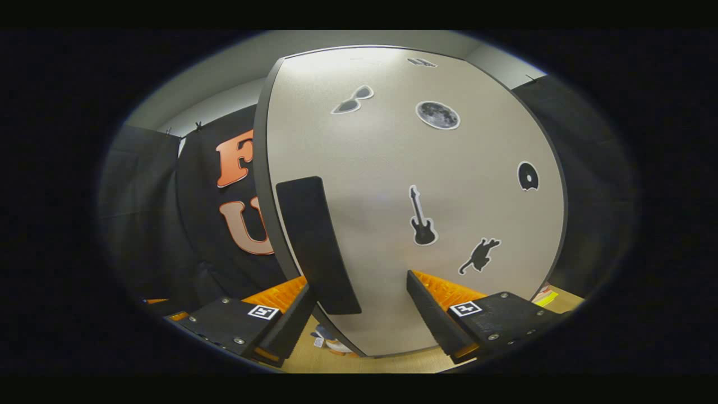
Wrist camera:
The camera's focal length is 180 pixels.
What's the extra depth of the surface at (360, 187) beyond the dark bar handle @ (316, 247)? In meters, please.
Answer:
0.034 m
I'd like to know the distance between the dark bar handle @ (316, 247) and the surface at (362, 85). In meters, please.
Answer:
0.168 m
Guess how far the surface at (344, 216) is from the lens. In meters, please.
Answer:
0.143 m
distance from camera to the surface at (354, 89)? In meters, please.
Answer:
0.137 m
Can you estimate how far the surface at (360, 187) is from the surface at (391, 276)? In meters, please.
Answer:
0.093 m
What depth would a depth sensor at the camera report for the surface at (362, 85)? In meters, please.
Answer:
0.136 m
